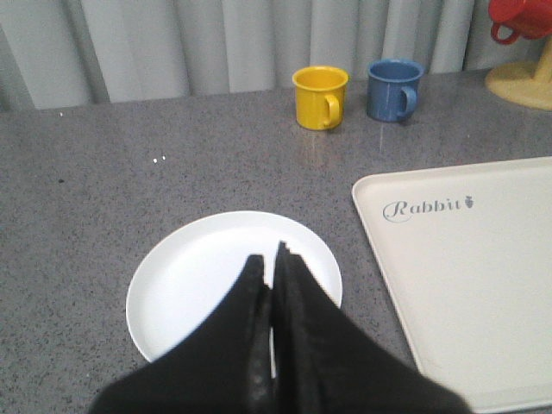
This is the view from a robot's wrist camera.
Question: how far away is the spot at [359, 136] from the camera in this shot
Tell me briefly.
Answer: The depth of the spot at [359, 136] is 579 millimetres.

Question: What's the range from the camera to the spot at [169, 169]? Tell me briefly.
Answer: The spot at [169, 169] has a depth from the camera of 542 millimetres.

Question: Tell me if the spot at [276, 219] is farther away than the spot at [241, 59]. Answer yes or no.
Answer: no

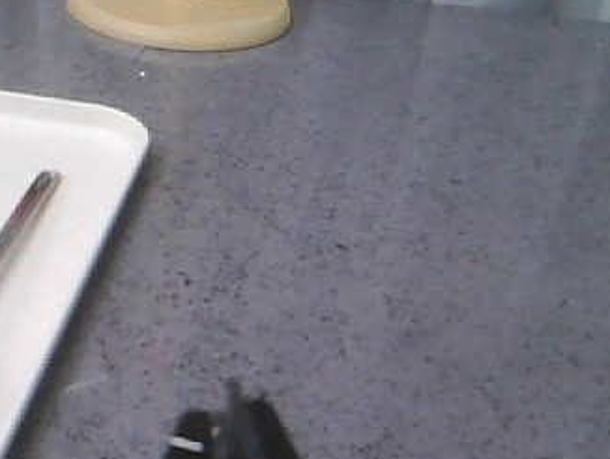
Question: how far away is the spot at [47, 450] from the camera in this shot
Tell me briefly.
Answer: The depth of the spot at [47, 450] is 269 millimetres.

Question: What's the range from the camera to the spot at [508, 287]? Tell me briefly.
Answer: The spot at [508, 287] has a depth from the camera of 380 millimetres.

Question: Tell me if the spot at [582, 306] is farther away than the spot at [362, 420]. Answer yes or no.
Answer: yes

